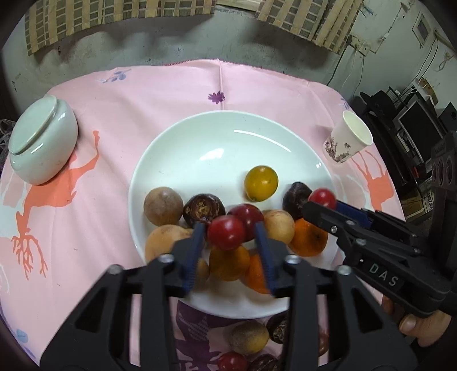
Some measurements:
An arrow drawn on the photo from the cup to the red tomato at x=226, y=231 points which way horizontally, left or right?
Left.
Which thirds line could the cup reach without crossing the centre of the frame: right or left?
Right.
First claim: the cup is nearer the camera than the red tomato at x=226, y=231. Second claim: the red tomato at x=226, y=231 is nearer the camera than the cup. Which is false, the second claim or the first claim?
The first claim.
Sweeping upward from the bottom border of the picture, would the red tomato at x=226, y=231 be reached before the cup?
Yes.
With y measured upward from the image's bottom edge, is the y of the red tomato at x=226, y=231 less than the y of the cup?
Yes.
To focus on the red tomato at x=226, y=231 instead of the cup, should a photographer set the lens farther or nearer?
Nearer.
